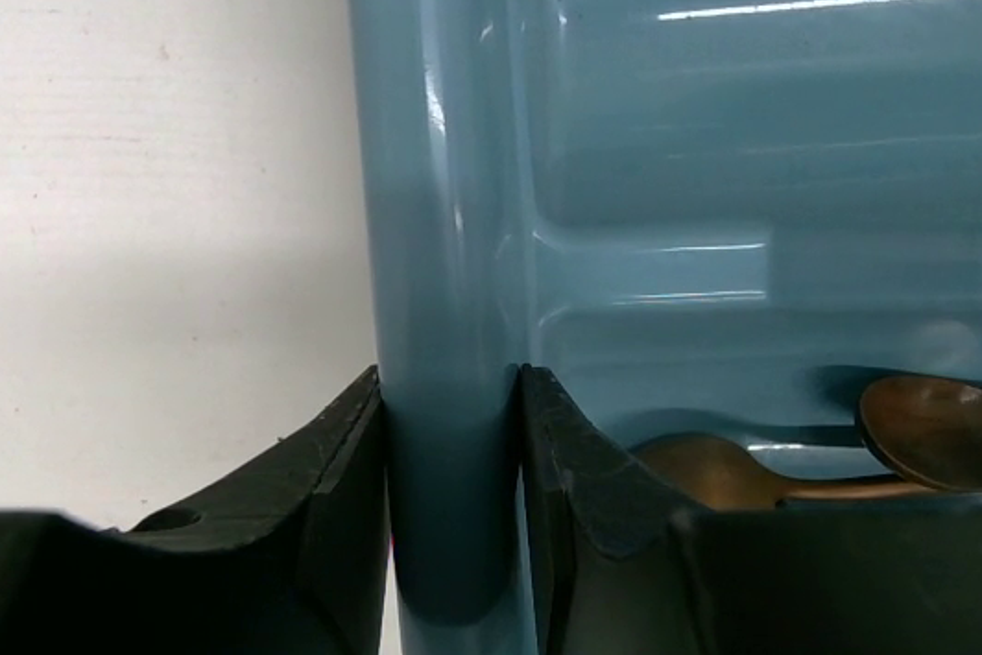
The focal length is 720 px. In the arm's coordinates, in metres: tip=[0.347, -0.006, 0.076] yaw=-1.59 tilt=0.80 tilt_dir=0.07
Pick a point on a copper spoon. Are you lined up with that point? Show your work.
Copper spoon: pixel (946, 432)
Where the gripper would land if it went straight down: (456, 382)
Error right in the picture: about 0.121 m
Error up in the picture: about -0.022 m
Picture right, in the arm's axes = (cos(yaw), sin(yaw)) = (cos(-1.59), sin(-1.59)) = (-0.019, -1.000)
Picture up, in the arm's axes = (-sin(yaw), cos(yaw)) = (1.000, -0.019)
Move = error right * picture right + error up * picture up = 0.121 * (-0.019, -1.000) + (-0.022) * (1.000, -0.019) = (-0.024, -0.121) m
Goal = tip + move = (0.347, -0.006) + (-0.024, -0.121) = (0.323, -0.127) m
Length of the move = sqrt((-0.024)^2 + (-0.121)^2) = 0.123 m
Lined up (within 0.02 m)? 0.123 >= 0.02, so no
